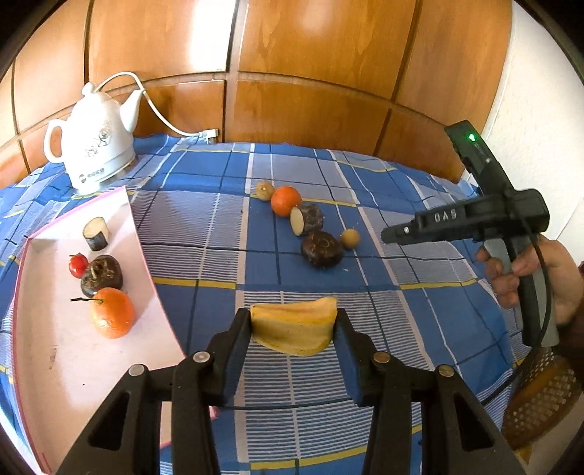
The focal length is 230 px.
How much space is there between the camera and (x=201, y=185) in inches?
12.00

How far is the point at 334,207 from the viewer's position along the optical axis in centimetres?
32.4

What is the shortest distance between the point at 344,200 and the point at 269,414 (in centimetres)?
30.6

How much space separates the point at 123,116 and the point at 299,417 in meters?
0.474

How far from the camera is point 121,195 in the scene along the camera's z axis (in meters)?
0.235

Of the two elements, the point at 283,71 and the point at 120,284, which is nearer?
the point at 120,284

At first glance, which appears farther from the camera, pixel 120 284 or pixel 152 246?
pixel 152 246

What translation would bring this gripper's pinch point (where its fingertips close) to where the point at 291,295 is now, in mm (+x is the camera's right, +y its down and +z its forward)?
(1, 3, 78)

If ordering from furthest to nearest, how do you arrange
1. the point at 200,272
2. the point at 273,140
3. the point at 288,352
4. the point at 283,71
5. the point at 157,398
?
1. the point at 273,140
2. the point at 283,71
3. the point at 200,272
4. the point at 288,352
5. the point at 157,398

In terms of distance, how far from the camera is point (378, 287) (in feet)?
0.761

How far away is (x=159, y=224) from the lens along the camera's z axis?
23.6 cm

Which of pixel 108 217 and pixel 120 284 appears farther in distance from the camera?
pixel 108 217

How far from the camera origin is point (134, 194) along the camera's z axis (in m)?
0.268

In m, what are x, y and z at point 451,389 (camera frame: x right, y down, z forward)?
(0.052, 0.044, 0.049)

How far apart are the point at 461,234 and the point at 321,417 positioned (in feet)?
0.591

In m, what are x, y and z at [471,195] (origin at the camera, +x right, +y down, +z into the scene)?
(0.555, -0.182, 0.504)

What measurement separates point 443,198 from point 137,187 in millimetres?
645

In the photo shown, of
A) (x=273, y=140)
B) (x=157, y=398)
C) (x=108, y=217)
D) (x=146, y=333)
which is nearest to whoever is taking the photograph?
(x=157, y=398)

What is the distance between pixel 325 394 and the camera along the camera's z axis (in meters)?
0.145

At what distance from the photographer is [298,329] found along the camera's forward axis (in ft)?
0.336

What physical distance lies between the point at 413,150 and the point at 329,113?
0.904 feet

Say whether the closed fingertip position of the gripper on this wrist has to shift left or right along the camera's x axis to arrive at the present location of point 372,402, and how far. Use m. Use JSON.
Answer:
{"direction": "right", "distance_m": 0.027}

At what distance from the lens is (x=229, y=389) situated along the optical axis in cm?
6.4

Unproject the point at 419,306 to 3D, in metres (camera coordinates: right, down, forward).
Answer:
(0.146, 0.059, 0.220)

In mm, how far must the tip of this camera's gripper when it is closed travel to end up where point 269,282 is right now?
86

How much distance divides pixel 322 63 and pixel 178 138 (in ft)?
1.200

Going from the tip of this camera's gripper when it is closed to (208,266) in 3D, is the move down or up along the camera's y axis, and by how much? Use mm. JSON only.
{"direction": "up", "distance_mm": 23}
